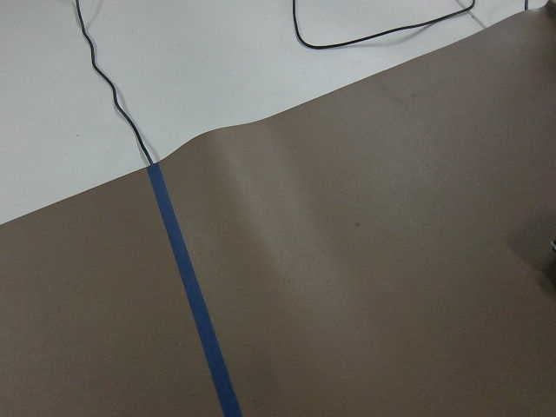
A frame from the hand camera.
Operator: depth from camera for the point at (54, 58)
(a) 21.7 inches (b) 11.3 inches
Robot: a
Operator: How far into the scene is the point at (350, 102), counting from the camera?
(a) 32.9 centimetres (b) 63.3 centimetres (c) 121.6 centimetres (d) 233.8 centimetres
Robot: a
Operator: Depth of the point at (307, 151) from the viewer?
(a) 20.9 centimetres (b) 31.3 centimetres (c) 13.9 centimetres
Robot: b
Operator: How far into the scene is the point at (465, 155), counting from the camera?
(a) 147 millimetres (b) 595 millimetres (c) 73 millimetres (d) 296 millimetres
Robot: d
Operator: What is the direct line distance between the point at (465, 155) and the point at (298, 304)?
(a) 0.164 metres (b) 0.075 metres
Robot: a
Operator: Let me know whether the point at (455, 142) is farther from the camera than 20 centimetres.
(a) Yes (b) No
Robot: a
